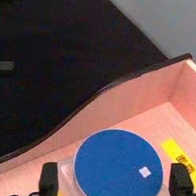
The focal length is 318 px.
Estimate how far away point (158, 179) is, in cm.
17.9
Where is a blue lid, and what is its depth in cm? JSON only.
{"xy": [115, 169], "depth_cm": 18.1}
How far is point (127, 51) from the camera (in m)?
0.472
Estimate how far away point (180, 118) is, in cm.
28.5
